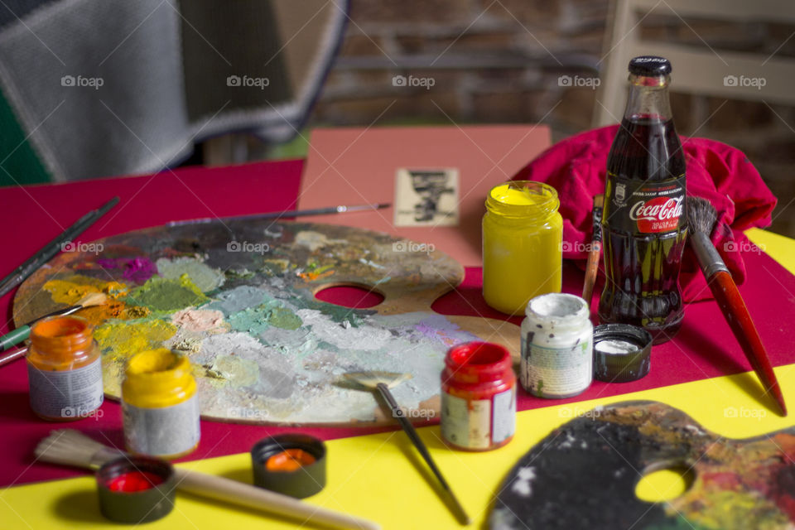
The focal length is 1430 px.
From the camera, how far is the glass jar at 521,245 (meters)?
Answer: 0.987
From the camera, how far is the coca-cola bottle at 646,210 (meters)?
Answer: 0.936
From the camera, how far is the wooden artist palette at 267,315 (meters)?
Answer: 0.982
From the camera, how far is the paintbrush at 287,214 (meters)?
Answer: 1.143
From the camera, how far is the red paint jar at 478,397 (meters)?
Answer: 0.838
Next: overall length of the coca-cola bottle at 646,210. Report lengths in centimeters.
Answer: 18.9
